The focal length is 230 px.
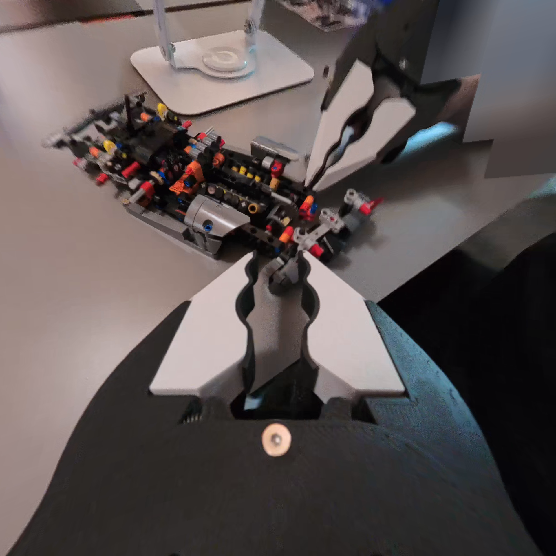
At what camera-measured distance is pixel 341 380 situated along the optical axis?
64 mm

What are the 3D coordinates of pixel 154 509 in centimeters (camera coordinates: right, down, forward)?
(-2.1, 4.0, 4.0)

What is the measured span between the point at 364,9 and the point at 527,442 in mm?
732

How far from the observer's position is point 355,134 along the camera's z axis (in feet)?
0.809

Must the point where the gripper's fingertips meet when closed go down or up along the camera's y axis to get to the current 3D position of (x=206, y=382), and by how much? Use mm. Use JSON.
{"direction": "down", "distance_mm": 44}

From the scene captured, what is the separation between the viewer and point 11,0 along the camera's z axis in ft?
1.215

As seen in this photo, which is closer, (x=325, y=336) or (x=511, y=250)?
(x=325, y=336)

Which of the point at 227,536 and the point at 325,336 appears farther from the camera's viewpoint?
the point at 325,336

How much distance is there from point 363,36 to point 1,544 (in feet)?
1.304

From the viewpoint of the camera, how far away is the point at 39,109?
0.886 feet

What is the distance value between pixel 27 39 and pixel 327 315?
0.565 meters

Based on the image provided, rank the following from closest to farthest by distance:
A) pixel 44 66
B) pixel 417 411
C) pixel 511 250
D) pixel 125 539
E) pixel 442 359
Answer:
1. pixel 125 539
2. pixel 417 411
3. pixel 442 359
4. pixel 44 66
5. pixel 511 250

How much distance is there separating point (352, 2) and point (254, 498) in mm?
773

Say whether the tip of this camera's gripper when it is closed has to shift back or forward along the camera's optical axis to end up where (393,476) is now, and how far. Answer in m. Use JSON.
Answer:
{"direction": "back", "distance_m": 0.108}

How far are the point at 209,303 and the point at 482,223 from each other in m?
0.298

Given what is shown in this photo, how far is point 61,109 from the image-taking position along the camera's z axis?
27.3 centimetres

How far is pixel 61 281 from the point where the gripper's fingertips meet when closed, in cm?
17.9

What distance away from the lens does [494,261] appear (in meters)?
1.170

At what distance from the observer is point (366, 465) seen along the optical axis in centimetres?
4.5

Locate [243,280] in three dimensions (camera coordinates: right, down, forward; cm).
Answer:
(-1.5, 0.1, 10.6)

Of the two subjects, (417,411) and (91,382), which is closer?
(417,411)

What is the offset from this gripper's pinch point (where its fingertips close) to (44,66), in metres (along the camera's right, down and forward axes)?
(-0.306, -0.262, 0.154)

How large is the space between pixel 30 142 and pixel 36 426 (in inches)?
11.03

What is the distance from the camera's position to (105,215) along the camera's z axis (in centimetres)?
21.7

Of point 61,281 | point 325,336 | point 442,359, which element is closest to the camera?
point 325,336

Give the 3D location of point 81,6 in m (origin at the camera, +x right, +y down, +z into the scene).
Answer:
(-0.322, -0.446, 0.383)

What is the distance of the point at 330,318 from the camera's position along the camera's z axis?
0.085 meters
